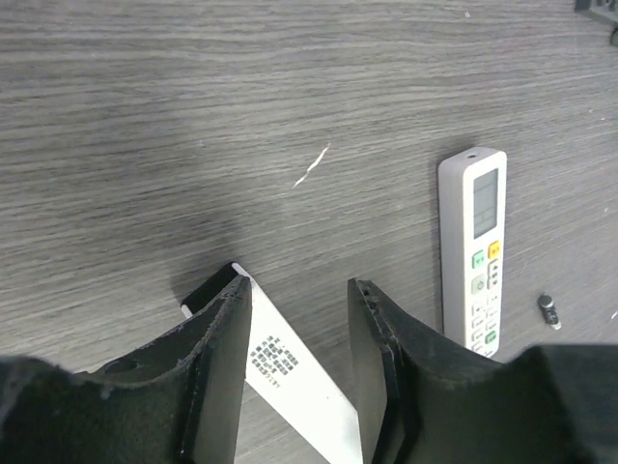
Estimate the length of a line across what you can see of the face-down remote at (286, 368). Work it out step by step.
True size ~ 2.8 cm
Opposite edges: (259, 393), (308, 348)
Size in the image = sqrt((308 - 259)**2 + (393 - 348)**2) = 67 px
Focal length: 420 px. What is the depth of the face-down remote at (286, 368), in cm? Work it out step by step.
Depth = focal length * true size / size in the image = 420 * 2.8 / 67 = 17.6 cm
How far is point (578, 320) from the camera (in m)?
0.408
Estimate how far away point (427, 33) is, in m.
0.199
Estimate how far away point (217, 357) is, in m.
0.087
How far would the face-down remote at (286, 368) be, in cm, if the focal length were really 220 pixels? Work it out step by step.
Depth = focal length * true size / size in the image = 220 * 2.8 / 67 = 9.2 cm
